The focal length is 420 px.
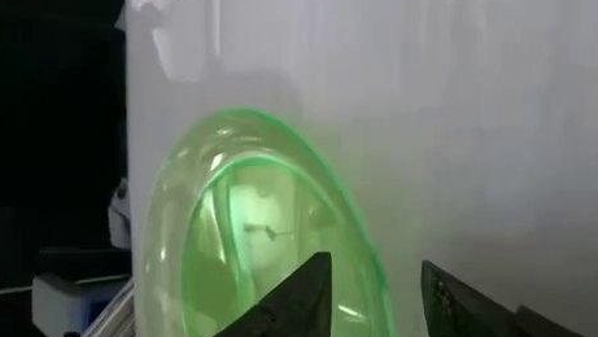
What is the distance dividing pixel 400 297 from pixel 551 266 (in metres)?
0.047

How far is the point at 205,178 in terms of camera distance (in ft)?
0.709

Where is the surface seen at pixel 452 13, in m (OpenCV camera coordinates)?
(0.041, -0.041, 0.112)

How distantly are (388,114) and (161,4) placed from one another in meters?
0.202

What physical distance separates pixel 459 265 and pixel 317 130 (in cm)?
7.1

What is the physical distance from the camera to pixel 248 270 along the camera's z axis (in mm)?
189

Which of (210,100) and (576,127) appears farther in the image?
(210,100)

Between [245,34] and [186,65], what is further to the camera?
[186,65]

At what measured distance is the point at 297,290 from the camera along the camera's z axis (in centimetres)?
8.0

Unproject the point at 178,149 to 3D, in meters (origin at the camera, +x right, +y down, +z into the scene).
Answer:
(-0.067, -0.010, 0.241)

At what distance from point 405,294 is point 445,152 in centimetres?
4.5

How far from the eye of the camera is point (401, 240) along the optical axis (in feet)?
0.407

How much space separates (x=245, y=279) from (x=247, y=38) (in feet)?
0.357

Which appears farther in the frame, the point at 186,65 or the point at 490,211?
the point at 186,65

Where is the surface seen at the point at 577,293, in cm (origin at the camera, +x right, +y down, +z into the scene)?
(6.1, 2.7, 8.6)

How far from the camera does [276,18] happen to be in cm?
17.4

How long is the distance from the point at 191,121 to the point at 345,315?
14.6 cm

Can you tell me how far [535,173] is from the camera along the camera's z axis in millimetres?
93

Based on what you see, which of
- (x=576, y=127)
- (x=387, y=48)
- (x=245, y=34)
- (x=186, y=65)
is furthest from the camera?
(x=186, y=65)

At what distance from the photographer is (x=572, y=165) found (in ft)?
0.286

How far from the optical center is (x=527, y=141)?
3.75 inches

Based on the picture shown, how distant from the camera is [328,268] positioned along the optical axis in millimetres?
93

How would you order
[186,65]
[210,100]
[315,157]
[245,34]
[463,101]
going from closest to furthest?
[463,101] < [315,157] < [245,34] < [210,100] < [186,65]
